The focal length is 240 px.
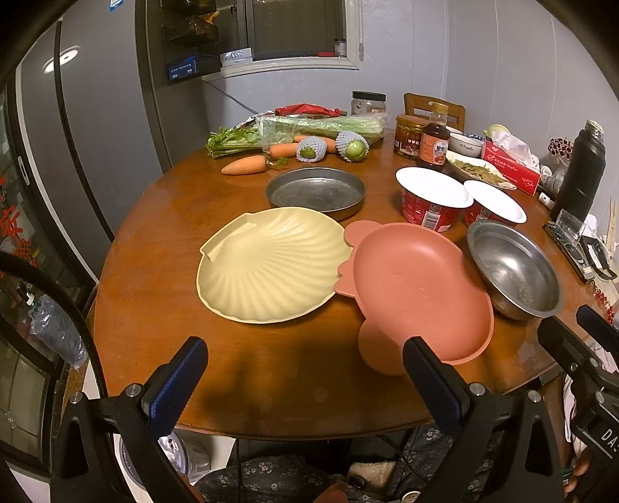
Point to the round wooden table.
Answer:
(154, 231)

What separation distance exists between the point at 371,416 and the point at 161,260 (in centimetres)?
27.6

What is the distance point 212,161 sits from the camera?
47.9 centimetres

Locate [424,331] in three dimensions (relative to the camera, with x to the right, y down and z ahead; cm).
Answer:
(9.7, 5.1, 17.5)

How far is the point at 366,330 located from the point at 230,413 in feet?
0.37

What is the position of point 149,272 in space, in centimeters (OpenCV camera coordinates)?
(-18.7, 0.2, 23.8)

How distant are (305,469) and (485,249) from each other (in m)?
0.35

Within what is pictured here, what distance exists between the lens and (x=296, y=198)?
1.077ft

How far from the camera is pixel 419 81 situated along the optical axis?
3.355ft

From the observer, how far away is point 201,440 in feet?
2.10

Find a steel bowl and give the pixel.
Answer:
(514, 269)

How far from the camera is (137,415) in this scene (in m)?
0.05

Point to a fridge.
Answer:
(97, 136)

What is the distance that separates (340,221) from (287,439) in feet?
0.79

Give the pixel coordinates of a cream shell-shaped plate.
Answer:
[270,266]

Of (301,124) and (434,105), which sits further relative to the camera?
(301,124)

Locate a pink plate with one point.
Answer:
(421, 286)

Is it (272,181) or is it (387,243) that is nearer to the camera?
(387,243)

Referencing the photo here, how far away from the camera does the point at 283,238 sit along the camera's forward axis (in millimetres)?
258

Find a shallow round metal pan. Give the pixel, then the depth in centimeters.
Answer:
(315, 191), 34.1 centimeters

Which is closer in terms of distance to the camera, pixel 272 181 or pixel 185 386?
pixel 185 386

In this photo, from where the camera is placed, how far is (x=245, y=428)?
133mm

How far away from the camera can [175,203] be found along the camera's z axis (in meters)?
0.35
